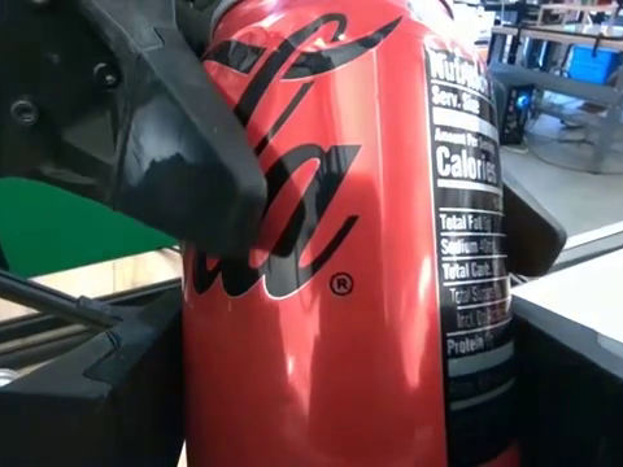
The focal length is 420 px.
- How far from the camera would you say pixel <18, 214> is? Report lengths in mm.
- 1341 mm.
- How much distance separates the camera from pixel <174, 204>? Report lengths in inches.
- 2.5 in.
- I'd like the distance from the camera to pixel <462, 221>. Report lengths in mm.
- 70 mm.
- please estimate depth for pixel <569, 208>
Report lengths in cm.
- 245.5 cm.
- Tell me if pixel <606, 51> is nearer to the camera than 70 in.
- No.
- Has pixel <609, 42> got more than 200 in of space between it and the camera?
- No.
